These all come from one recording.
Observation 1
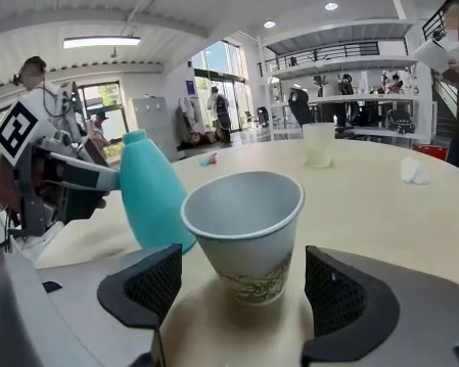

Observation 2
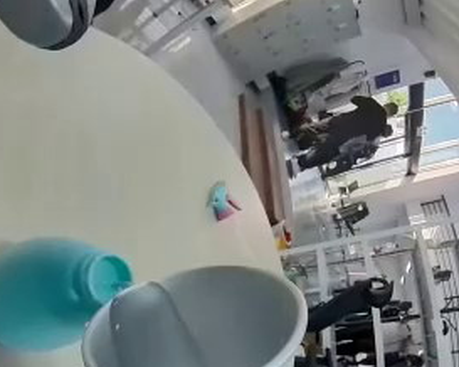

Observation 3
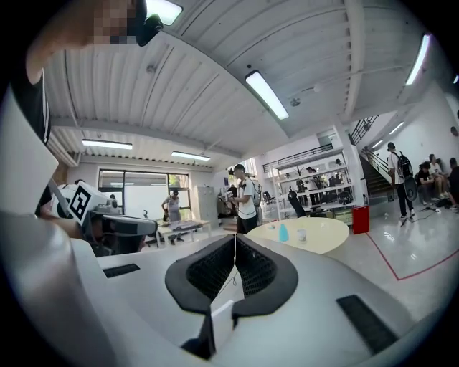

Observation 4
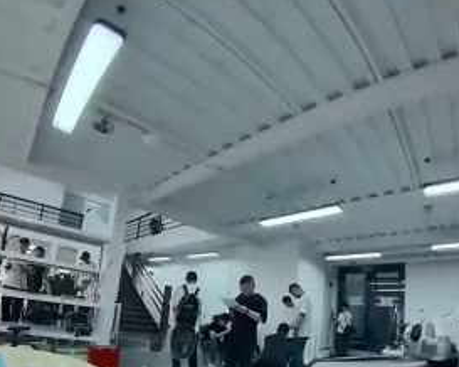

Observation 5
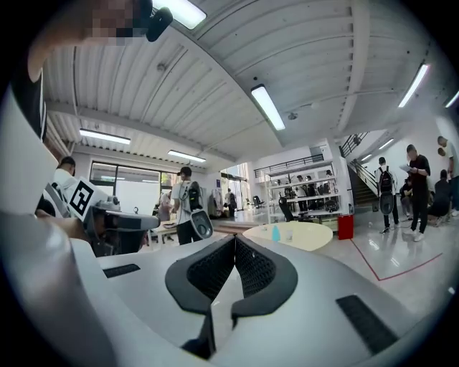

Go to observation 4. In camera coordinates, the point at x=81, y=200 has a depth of 832 centimeters.
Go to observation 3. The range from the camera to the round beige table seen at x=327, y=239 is 58 centimeters.
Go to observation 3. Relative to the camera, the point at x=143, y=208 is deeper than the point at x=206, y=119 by 123 centimeters.
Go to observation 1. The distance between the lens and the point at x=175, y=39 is 246 centimeters.
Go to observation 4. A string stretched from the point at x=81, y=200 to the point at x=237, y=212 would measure 656 centimeters.
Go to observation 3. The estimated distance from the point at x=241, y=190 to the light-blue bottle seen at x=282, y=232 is 102 centimeters.
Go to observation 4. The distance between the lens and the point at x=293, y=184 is 358 centimeters.
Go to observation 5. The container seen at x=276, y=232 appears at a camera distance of 94 centimeters.
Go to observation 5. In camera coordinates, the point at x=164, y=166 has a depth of 391 centimeters.
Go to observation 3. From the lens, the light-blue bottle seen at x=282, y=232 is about 80 centimeters away.
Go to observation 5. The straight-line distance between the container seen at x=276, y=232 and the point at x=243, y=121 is 230 centimeters.
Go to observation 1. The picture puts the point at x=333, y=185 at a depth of 25 centimeters.
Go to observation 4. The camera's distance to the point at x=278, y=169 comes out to 331 centimeters.
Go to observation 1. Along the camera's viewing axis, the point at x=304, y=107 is 135 centimeters out.
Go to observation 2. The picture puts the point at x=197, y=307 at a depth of 9 centimeters.
